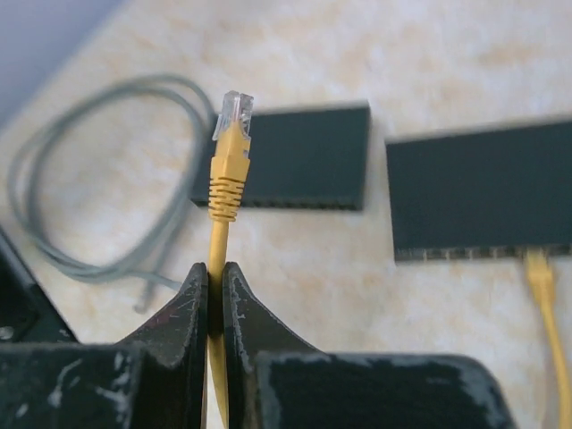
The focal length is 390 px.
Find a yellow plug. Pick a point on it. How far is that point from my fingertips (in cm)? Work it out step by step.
Where the fingertips would meet: pixel (218, 270), depth: about 14.9 cm
Yellow plug: pixel (230, 163), depth: about 12.5 cm
Ahead = object depth - fingertip depth = 12.5 - 14.9 = -2.4 cm
Right of the fingertips: about 0.4 cm
Down from the fingertips: about -3.8 cm
Distance = sqrt(ahead^2 + right^2 + down^2) = sqrt((-2.4)^2 + 0.4^2 + (-3.8)^2) = 4.5 cm
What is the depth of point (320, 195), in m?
0.32
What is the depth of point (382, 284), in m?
0.29
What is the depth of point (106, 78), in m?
0.57
